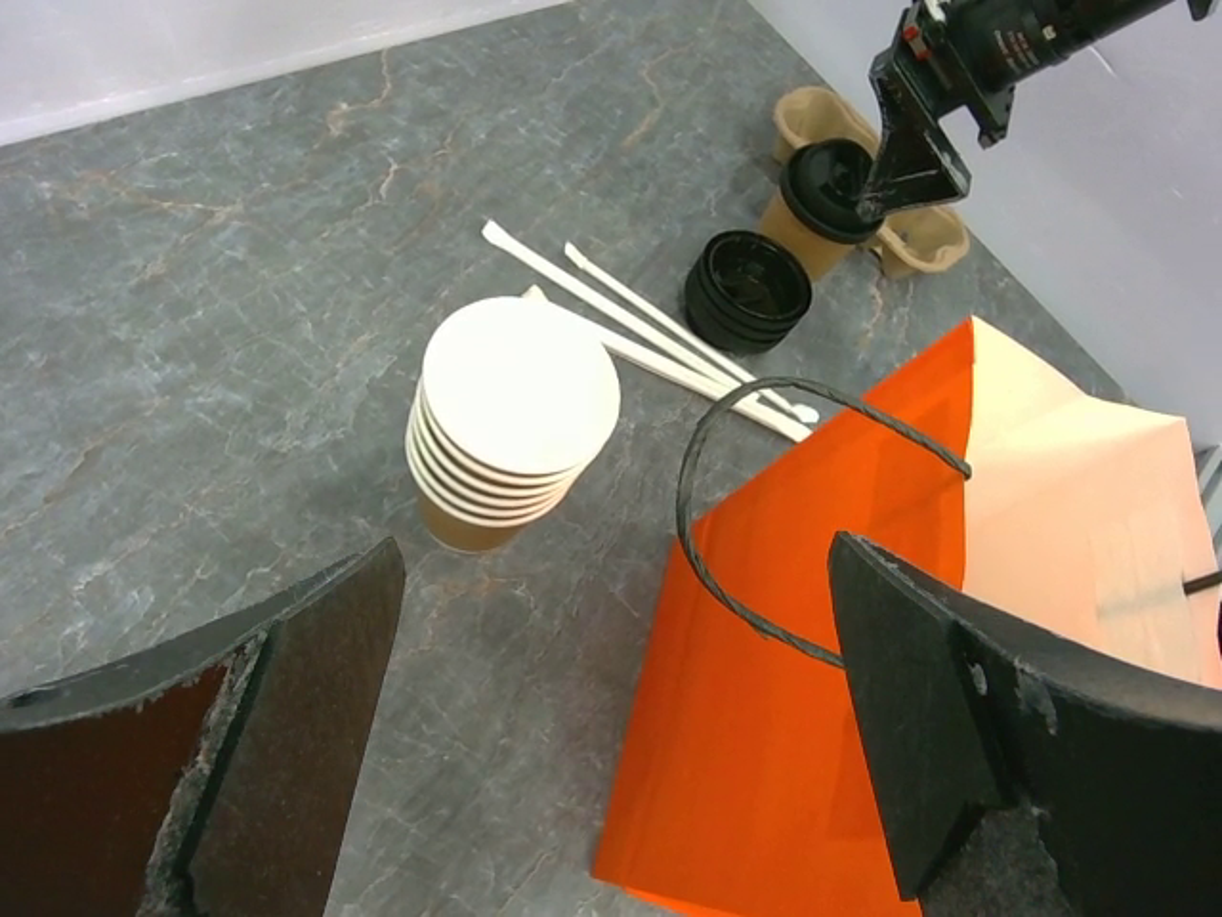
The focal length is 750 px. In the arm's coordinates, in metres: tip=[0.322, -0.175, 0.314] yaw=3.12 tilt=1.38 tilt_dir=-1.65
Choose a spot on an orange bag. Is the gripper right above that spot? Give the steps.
Orange bag: pixel (739, 812)
Going straight down, the gripper lands at: (458, 745)
Gap right in the image: about 0.094 m
Gap up in the image: about -0.040 m
Image right, in the arm's axes = (cos(yaw), sin(yaw)) = (cos(3.12), sin(3.12)) = (-1.000, 0.022)
Image up, in the arm's axes = (-sin(yaw), cos(yaw)) = (-0.022, -1.000)
Move = gap right * image right + gap up * image up = 0.094 * (-1.000, 0.022) + (-0.040) * (-0.022, -1.000) = (-0.093, 0.042) m
Target = tip + move = (0.322, -0.175) + (-0.093, 0.042) = (0.229, -0.133) m
Distance to move = sqrt((-0.093)^2 + 0.042^2) = 0.102 m
Lined up (within 0.02 m)? 0.102 >= 0.02, so no
